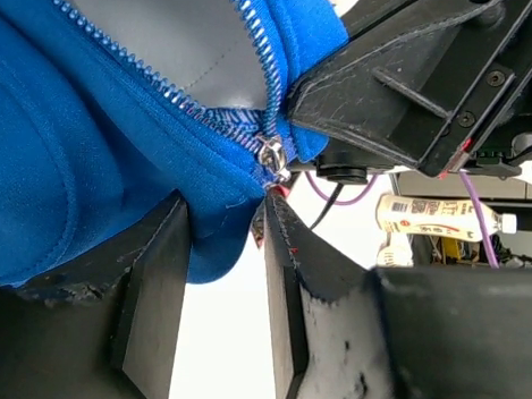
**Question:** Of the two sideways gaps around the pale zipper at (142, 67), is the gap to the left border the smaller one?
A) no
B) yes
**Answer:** B)

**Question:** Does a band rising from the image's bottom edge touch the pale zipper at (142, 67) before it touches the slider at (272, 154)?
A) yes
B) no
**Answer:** B)

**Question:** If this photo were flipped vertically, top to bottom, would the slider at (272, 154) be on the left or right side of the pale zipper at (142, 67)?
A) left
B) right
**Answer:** B)

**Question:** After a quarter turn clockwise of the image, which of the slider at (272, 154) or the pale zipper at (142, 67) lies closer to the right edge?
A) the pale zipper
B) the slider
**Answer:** A)

